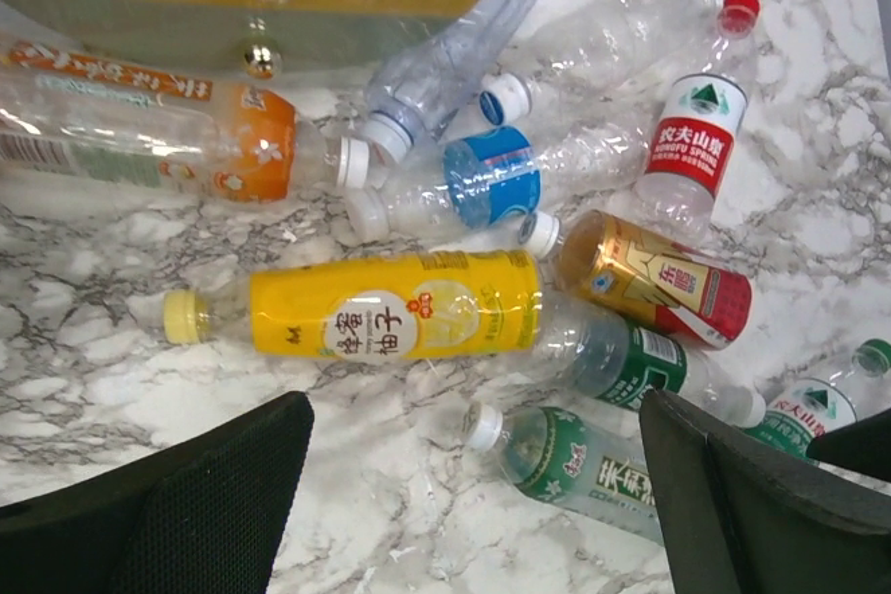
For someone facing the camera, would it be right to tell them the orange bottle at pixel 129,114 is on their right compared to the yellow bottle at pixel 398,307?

yes

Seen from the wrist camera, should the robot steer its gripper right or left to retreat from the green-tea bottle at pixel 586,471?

left

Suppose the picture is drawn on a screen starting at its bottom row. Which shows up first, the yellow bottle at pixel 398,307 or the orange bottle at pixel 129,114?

the yellow bottle

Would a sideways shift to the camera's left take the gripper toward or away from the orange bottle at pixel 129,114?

toward

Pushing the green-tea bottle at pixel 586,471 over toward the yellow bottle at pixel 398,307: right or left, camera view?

left

